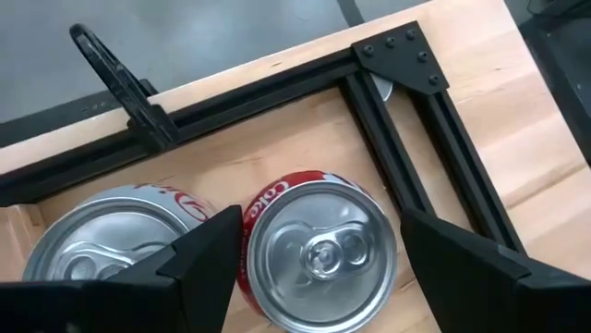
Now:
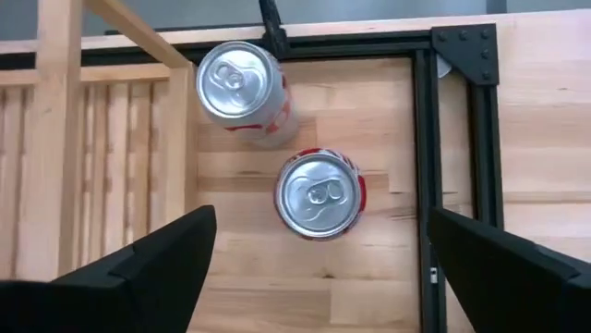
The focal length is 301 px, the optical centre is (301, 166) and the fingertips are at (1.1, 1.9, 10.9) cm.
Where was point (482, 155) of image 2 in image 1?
[464, 168]
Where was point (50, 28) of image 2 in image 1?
out of view
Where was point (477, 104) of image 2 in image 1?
[436, 115]
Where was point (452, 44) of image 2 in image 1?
[382, 57]
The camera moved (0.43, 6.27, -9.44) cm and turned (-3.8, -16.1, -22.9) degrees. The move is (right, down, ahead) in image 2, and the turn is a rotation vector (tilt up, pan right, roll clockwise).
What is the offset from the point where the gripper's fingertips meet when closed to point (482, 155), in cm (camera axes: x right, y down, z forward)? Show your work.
In image 1: (464, 168)
Lens distortion: small
Without the rotation = (464, 168) rotated by (3.8, 16.1, 22.9) degrees = (579, 243)
Disparity in x = 579 − 482 = 97 px
Pixels from centre = 579 − 301 = 278 px
Depth = (focal length × move right − pixels from centre × move ahead) ÷ disparity = (301 × 0.43 − 278 × (-9.44)) ÷ 97 = (129.43 − (-2624.32)) ÷ 97 = 2753.75 ÷ 97 = 28.4 cm
Right of the camera ≈ 17.3 cm
Down from the camera ≈ -1.0 cm
From the fingertips = (right, down, depth) − fingertips = (17.3, -1.0, 28.4) − (1.1, 1.9, 10.9) = (16.2, -2.9, 17.5) cm
Is that point where the fingertips would close? no
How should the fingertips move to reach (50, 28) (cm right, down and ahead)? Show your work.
In image 1: out of view, so can't triangulate
Depth by eye ≈ 16.8 cm
Right of the camera ≈ -14.2 cm
Down from the camera ≈ -7.8 cm
From the fingertips = (right, down, depth) − fingertips = (-14.2, -7.8, 16.8) − (1.1, 1.9, 10.9) = (-15.3, -9.7, 5.9) cm
Is that point where the fingertips would close? no
